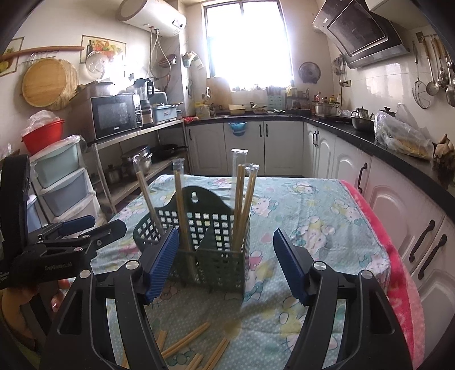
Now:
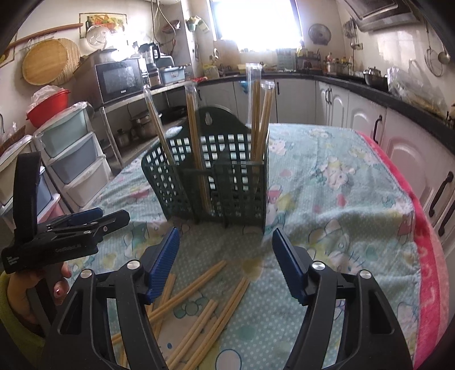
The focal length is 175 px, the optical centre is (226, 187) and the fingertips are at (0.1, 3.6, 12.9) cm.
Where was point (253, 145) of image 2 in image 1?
[235, 225]
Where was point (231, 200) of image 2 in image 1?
[214, 269]
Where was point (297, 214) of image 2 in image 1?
[273, 282]
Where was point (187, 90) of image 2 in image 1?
[175, 167]
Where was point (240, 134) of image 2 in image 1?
[224, 215]
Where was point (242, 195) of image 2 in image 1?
[224, 267]
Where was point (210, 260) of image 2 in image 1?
[196, 321]
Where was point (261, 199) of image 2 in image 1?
[241, 272]
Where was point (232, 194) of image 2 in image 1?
[214, 265]
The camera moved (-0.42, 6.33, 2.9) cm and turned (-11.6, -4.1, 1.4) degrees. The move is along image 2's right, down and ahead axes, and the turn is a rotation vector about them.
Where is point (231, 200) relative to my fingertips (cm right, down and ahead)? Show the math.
Match in image 1: (214, 269)
Lens distortion: too large to triangulate
Depth ≈ 23.2 cm
Right of the camera = (x − centre x) × depth / focal length = (231 − 226) × 23.2 / 175 = 0.7 cm
Down from the camera = (y − centre y) × depth / focal length = (200 − 187) × 23.2 / 175 = 1.7 cm
Offset = (right, down, depth) − fingertips = (0.7, 1.7, 23.2) − (0.1, 3.6, 12.9) = (0.6, -1.9, 10.3) cm
Between the fingers? no
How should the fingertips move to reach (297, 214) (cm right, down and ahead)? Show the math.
Match in image 1: (273, 282)
Lens distortion: too large to triangulate
Depth ≈ 24.8 cm
Right of the camera ≈ 10.8 cm
Down from the camera ≈ 4.2 cm
Offset = (right, down, depth) − fingertips = (10.8, 4.2, 24.8) − (0.1, 3.6, 12.9) = (10.7, 0.6, 11.9) cm
Between the fingers? no
